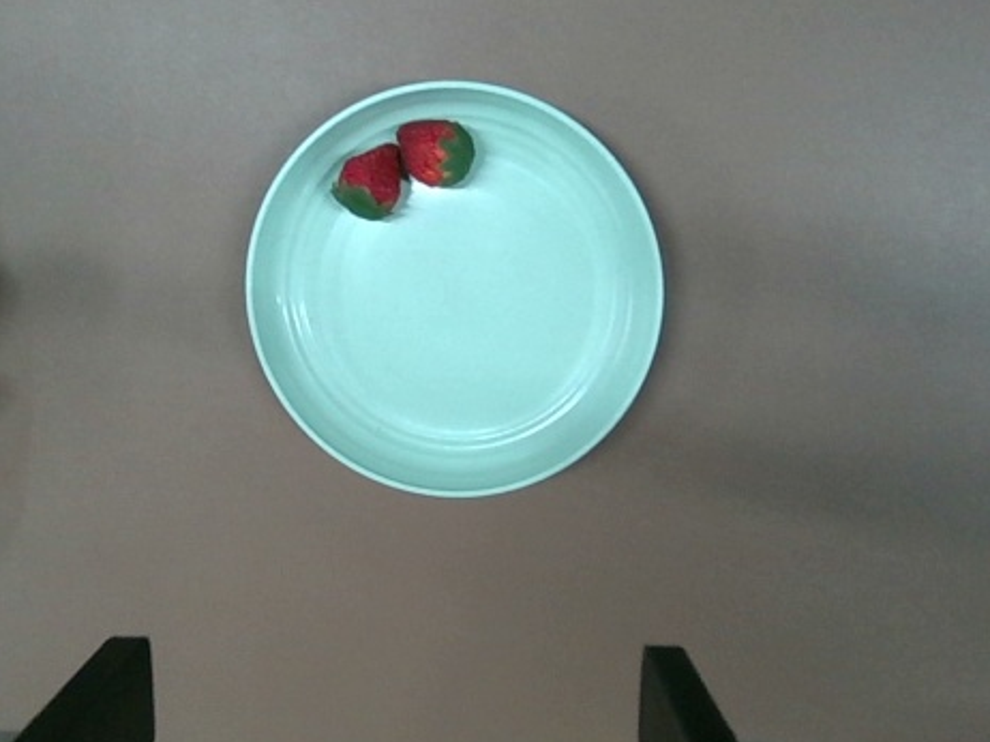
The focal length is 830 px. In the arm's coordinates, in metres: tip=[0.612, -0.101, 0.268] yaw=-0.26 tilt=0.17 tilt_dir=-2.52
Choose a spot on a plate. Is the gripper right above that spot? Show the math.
Plate: at (459, 342)
Spot straight below the gripper: (487, 385)
Error right in the image ~ -0.014 m
Error up in the image ~ 0.023 m
Image right, in the arm's axes = (cos(yaw), sin(yaw)) = (cos(-0.26), sin(-0.26)) = (0.966, -0.257)
Image up, in the arm's axes = (-sin(yaw), cos(yaw)) = (0.257, 0.966)
Move = error right * image right + error up * image up = -0.014 * (0.966, -0.257) + 0.023 * (0.257, 0.966) = (-0.008, 0.026) m
Goal = tip + move = (0.612, -0.101) + (-0.008, 0.026) = (0.604, -0.075) m
Distance to move = sqrt((-0.008)**2 + 0.026**2) = 0.027 m
Lined up (within 0.02 m)? 0.027 >= 0.02, so no
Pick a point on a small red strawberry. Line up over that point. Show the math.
Small red strawberry: at (436, 144)
Spot straight below the gripper: (487, 385)
Error right in the image ~ -0.020 m
Error up in the image ~ 0.117 m
Image right, in the arm's axes = (cos(yaw), sin(yaw)) = (cos(-0.26), sin(-0.26)) = (0.966, -0.257)
Image up, in the arm's axes = (-sin(yaw), cos(yaw)) = (0.257, 0.966)
Move = error right * image right + error up * image up = -0.020 * (0.966, -0.257) + 0.117 * (0.257, 0.966) = (0.011, 0.118) m
Goal = tip + move = (0.612, -0.101) + (0.011, 0.118) = (0.623, 0.017) m
Distance to move = sqrt(0.011**2 + 0.118**2) = 0.119 m
Lined up to begin with (within 0.02 m)? 0.119 >= 0.02, so no
